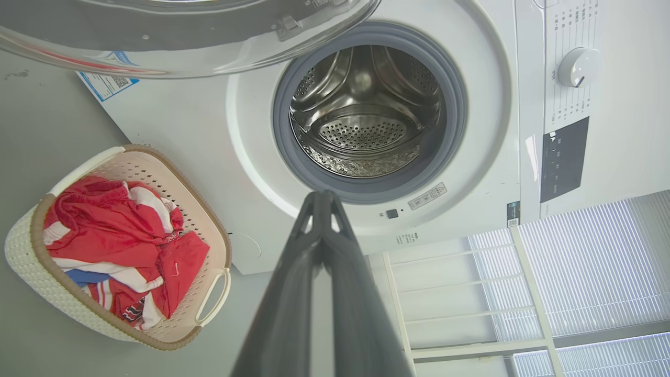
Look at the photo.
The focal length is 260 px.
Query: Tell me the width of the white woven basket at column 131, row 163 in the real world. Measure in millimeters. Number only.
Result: 297
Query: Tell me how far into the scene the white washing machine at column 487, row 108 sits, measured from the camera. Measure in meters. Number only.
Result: 0.42
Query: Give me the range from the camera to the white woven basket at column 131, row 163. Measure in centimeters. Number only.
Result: 43
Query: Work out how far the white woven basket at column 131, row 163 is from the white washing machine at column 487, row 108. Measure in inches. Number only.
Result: 24
